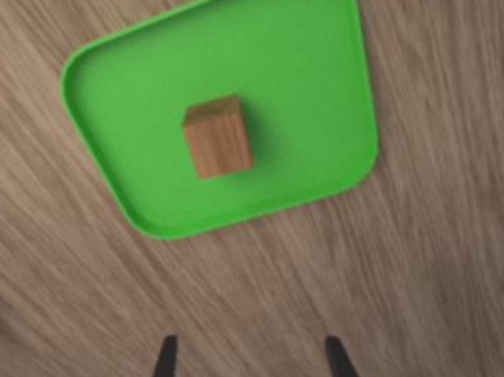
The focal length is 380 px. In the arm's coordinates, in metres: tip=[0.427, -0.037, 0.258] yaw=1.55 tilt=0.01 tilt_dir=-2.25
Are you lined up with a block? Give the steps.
Block: pixel (217, 137)
Going straight down, the gripper lands at: (237, 155)
Error right in the image: about -0.014 m
Error up in the image: about 0.030 m
Image right, in the arm's axes = (cos(yaw), sin(yaw)) = (cos(1.55), sin(1.55)) = (0.021, 1.000)
Image up, in the arm's axes = (-sin(yaw), cos(yaw)) = (-1.000, 0.021)
Move = error right * image right + error up * image up = -0.014 * (0.021, 1.000) + 0.030 * (-1.000, 0.021) = (-0.030, -0.013) m
New position = tip + move = (0.427, -0.037) + (-0.030, -0.013) = (0.397, -0.050) m
Length of the move = sqrt((-0.030)^2 + (-0.013)^2) = 0.033 m
Lined up (within 0.02 m)? 0.033 >= 0.02, so no
